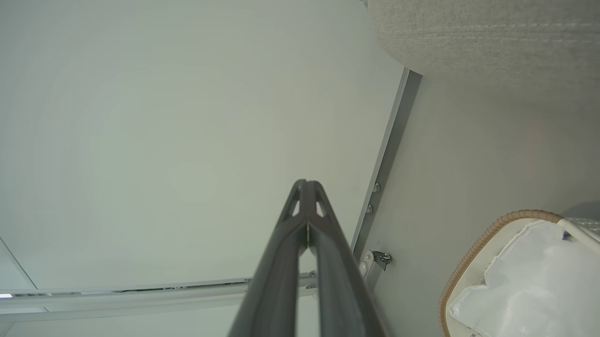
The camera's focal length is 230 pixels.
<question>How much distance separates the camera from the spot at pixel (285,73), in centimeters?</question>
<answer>57.9 cm</answer>
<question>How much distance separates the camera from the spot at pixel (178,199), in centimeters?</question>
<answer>68.0 cm</answer>
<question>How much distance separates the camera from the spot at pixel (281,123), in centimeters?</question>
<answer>64.3 cm</answer>
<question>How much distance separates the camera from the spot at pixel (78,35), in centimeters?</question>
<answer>45.7 cm</answer>
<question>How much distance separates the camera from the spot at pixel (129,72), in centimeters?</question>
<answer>51.1 cm</answer>
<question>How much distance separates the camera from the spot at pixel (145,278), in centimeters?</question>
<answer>79.3 cm</answer>
